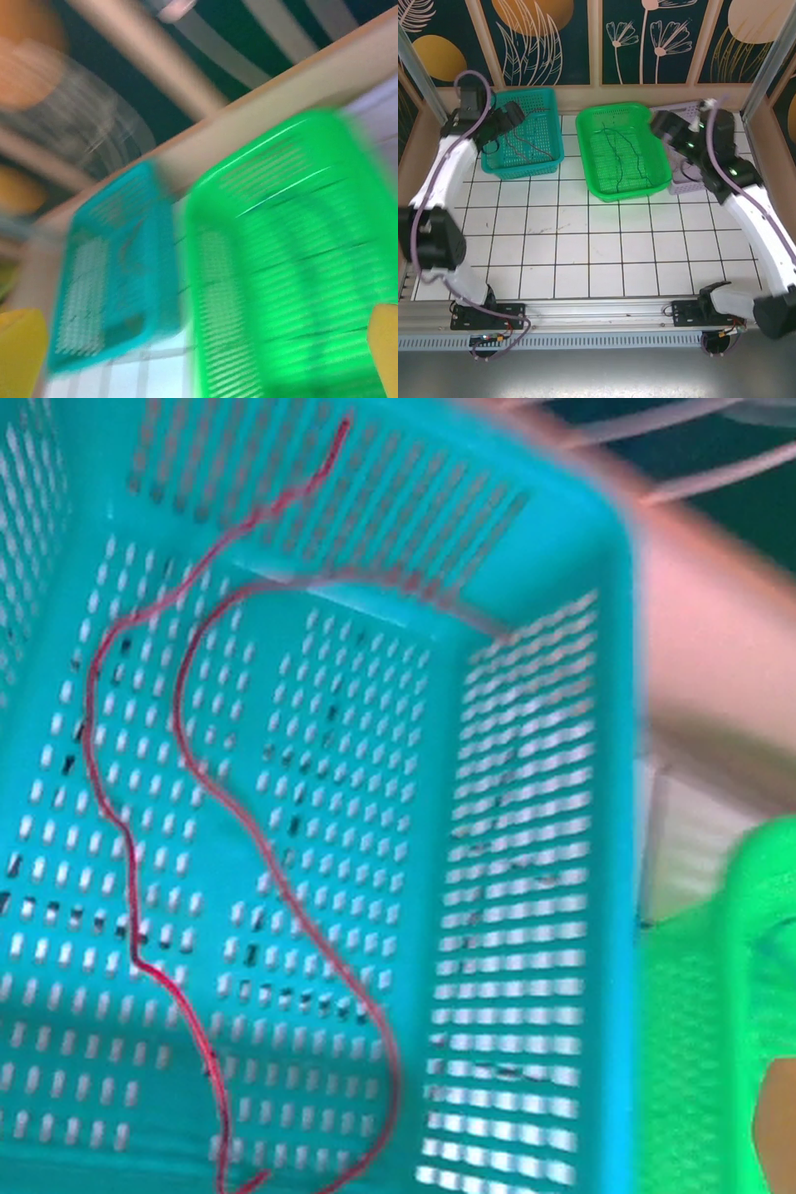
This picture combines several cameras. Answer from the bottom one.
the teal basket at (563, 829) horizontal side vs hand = right
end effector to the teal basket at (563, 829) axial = 208 mm
